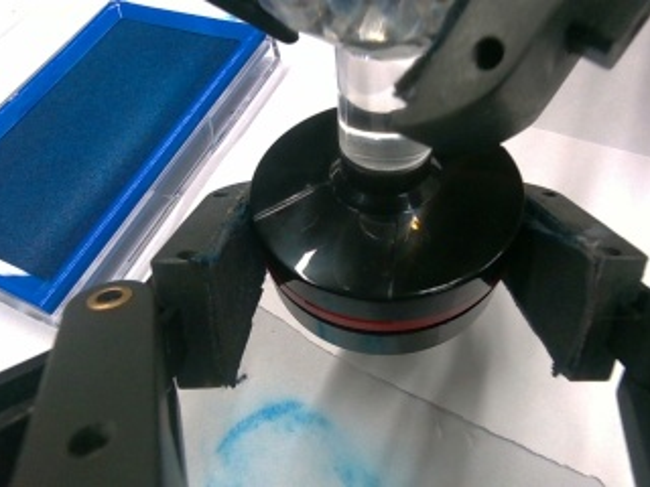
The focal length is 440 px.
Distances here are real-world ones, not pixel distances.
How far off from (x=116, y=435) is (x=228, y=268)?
0.03 metres

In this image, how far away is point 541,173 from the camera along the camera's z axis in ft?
0.47

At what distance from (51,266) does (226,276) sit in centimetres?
10.2

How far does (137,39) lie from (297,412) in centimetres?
17.2

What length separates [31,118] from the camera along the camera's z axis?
0.599 feet

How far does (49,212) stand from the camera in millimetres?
156

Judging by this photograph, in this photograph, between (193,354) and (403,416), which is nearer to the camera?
(193,354)

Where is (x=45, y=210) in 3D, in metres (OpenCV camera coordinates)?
(-0.095, -0.011, 0.157)

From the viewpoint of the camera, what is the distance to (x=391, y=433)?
11.5 centimetres

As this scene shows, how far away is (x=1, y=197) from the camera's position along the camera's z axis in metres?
0.16

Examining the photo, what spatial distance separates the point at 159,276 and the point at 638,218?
0.458ft

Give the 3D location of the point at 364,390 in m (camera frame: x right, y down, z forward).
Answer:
(0.011, 0.041, 0.121)

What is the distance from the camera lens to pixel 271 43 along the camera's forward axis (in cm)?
18.8

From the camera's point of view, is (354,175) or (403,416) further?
(403,416)

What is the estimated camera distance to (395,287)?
2.66 inches

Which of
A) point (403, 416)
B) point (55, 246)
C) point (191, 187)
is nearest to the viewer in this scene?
point (403, 416)

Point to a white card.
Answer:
(575,191)

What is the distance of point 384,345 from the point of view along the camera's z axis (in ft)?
0.25
